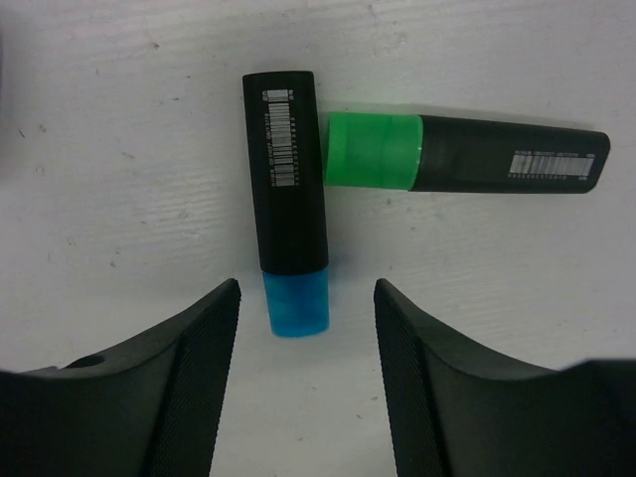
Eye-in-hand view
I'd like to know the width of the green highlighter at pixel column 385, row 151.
I'd say 0.025 m.

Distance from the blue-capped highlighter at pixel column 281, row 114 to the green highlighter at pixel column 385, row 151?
roughly 0.037 m

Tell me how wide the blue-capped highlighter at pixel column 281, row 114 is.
Approximately 0.025 m.

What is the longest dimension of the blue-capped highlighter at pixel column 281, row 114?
Approximately 0.102 m.

